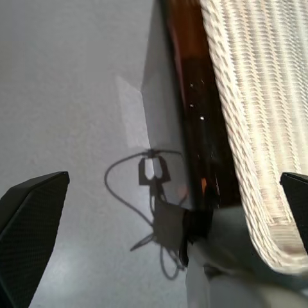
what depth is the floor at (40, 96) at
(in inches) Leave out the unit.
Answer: 26.0
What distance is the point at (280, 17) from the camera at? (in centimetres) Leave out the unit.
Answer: 28.1
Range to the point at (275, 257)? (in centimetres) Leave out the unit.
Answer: 21.0
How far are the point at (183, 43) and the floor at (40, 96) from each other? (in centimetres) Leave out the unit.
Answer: 50.0
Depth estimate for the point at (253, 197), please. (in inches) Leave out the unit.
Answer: 8.6
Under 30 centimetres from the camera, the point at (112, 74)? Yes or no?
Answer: no
